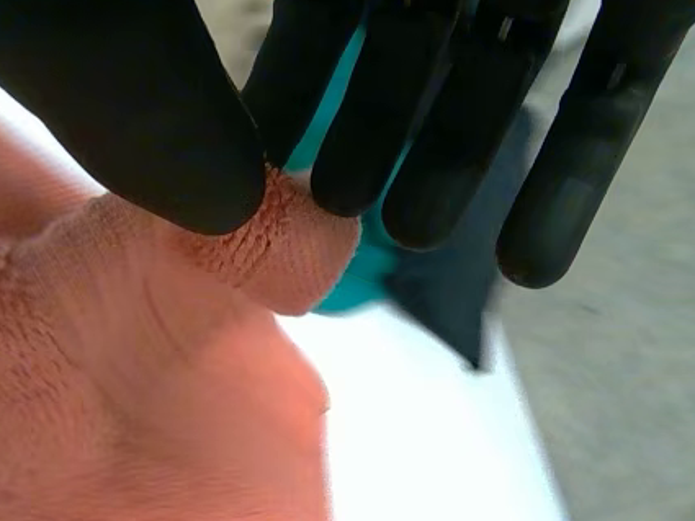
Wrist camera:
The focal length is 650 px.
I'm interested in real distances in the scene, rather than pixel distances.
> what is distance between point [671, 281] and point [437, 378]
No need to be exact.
325 mm
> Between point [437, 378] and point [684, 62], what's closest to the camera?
Point [437, 378]
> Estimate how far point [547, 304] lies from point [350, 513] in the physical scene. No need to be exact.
494 mm
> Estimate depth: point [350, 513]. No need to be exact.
303 mm
